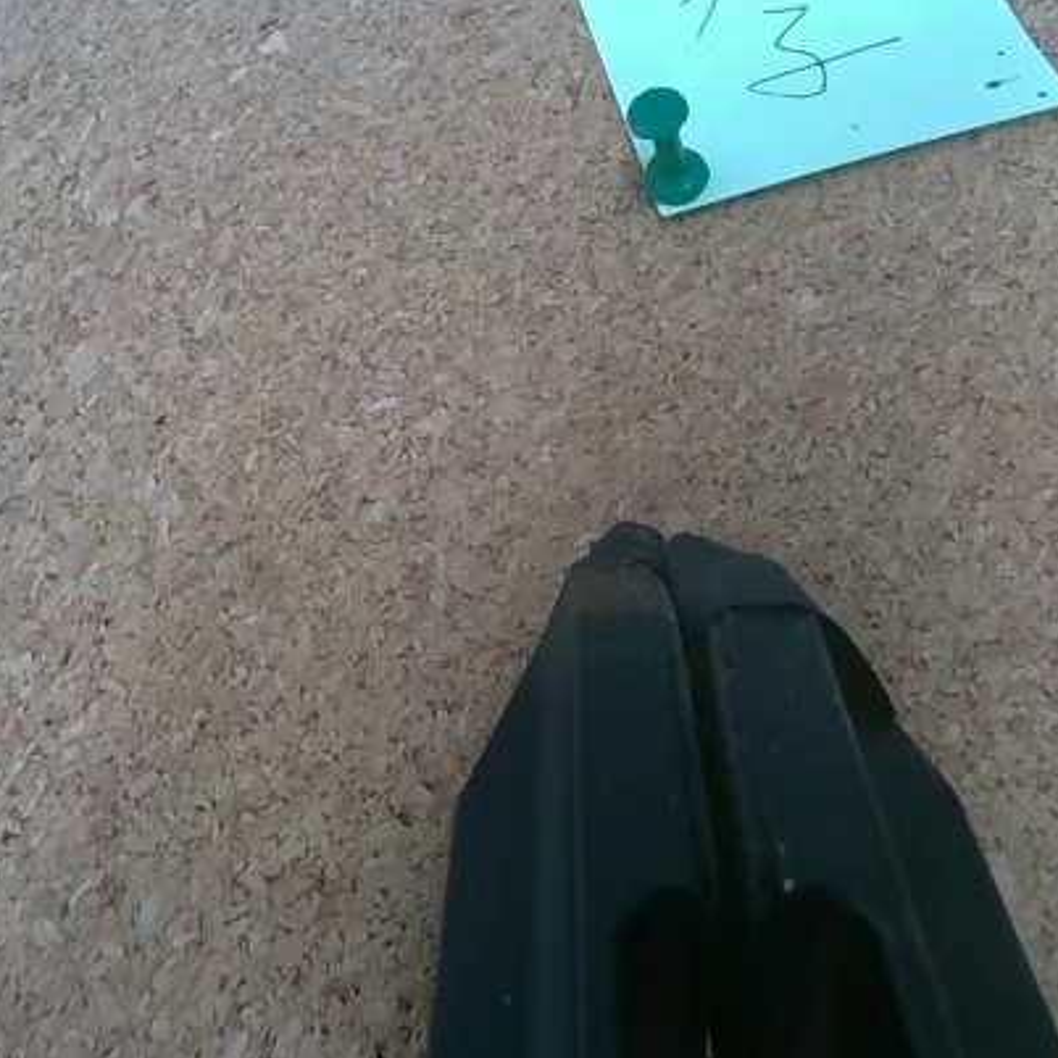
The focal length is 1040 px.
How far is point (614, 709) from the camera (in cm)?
6.7
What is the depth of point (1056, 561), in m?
0.10
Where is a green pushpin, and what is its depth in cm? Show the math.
Position in the image: (675, 175)
Edges: (648, 89), (686, 202)
Size in the image = √((686 - 648)² + (202 - 89)²) = 119 px
True size ≈ 1.4 cm
Depth = focal length × true size / size in the image = 1040 × 1.4 / 119 = 12.2 cm
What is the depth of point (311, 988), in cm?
9.5
